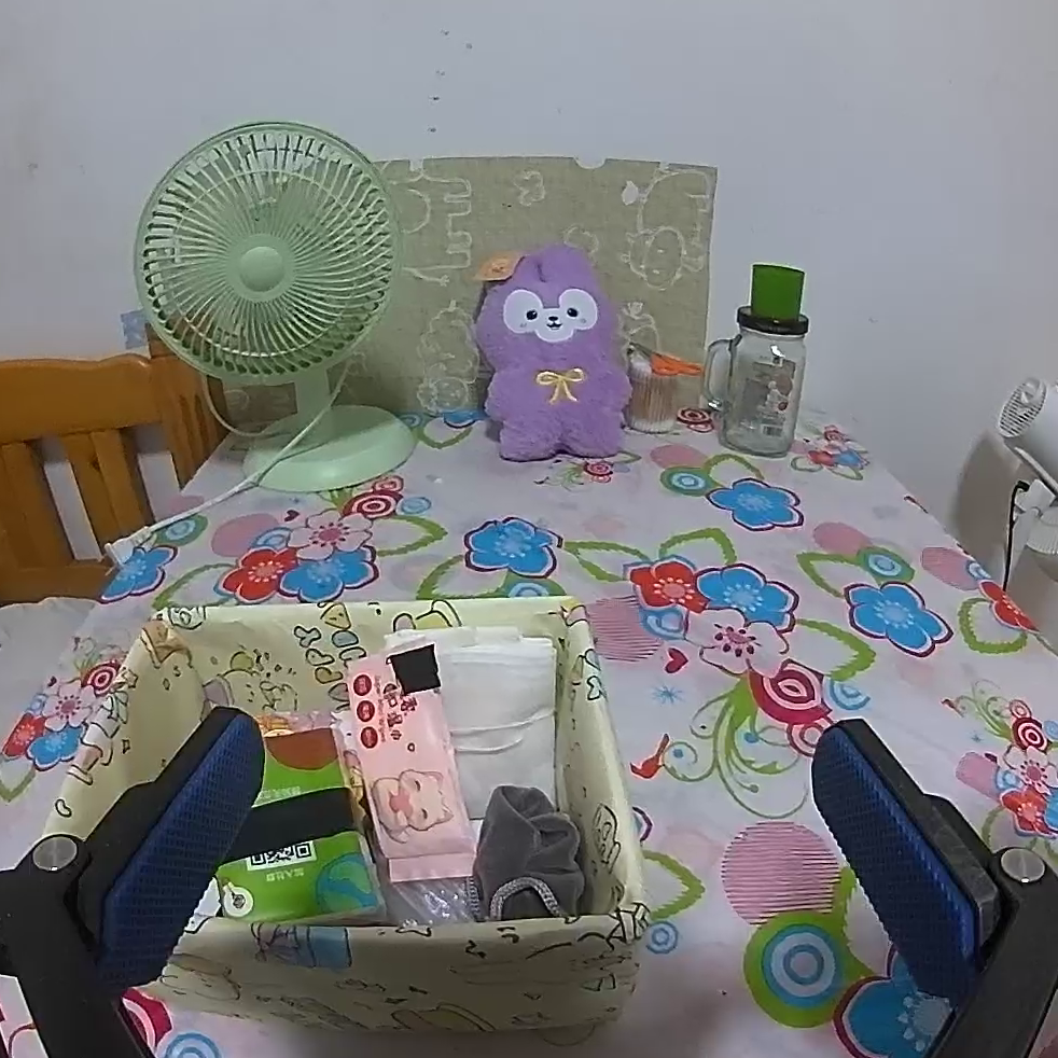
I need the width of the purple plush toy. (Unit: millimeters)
about 133 mm
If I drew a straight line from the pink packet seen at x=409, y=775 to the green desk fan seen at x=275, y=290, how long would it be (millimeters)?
about 376 mm
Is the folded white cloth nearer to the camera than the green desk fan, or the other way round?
the folded white cloth
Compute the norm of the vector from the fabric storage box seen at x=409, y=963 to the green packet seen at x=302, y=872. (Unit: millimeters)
about 50 mm
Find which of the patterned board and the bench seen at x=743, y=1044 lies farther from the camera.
the patterned board
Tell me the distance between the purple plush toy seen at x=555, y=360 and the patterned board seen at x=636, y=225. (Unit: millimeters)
about 201 mm
